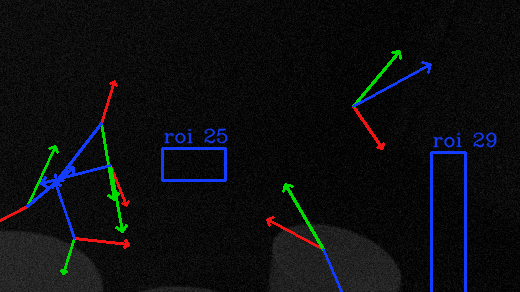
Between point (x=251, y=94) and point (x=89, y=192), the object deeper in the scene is point (x=251, y=94).
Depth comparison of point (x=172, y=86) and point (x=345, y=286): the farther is point (x=172, y=86).
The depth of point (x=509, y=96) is 63.6 centimetres.
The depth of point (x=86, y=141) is 60.2 centimetres.
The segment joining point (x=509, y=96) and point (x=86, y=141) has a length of 48.2 centimetres.
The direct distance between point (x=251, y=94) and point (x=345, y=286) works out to 37.9 centimetres.
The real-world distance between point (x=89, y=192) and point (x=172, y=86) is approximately 19.3 centimetres.
